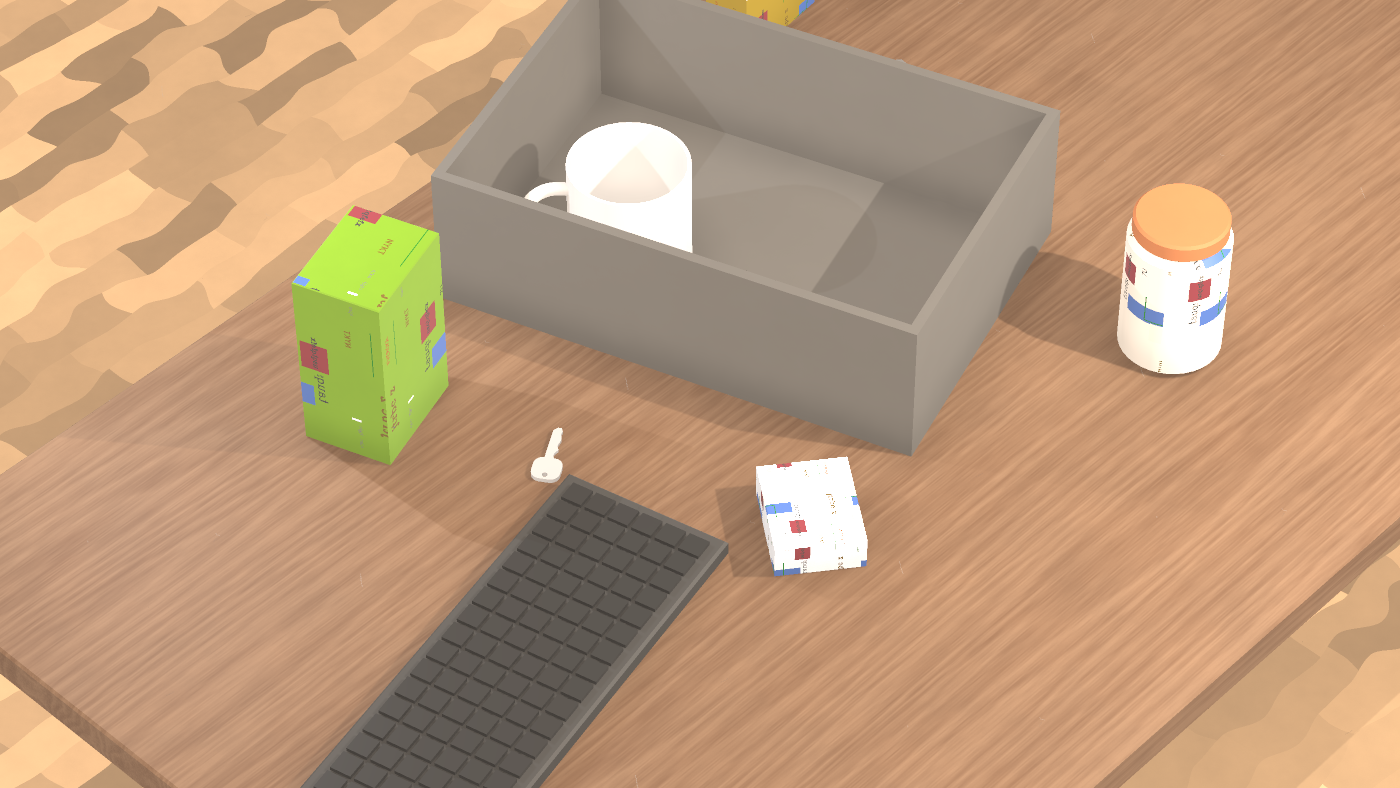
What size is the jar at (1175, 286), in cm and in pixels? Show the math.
Real size ≈ 14.0 cm
Edge pixels: (1167, 373), (1185, 184)
Size in the image = √((1185 − 1167)² + (373 − 184)²) = 190 px
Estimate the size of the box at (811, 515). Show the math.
Real size ≈ 6.8 cm
Edge pixels: (762, 521), (859, 510)
Size in the image = √((859 − 762)² + (521 − 510)²) = 98 px
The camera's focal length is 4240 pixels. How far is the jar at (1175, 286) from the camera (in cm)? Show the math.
Depth = focal length × real size ÷ size in the image = 4240 × 14.0 ÷ 190 = 312.4 cm
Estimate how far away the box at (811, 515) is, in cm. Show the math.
Depth = focal length × real size ÷ size in the image = 4240 × 6.8 ÷ 98 = 294.2 cm
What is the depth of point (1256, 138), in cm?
324.7
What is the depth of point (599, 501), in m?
2.954
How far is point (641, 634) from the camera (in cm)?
287.0
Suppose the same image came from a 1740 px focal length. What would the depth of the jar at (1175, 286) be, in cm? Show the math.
Depth = focal length × real size ÷ size in the image = 1740 × 14.0 ÷ 190 = 128.2 cm
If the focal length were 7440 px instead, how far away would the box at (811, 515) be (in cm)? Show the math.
Depth = focal length × real size ÷ size in the image = 7440 × 6.8 ÷ 98 = 516.2 cm
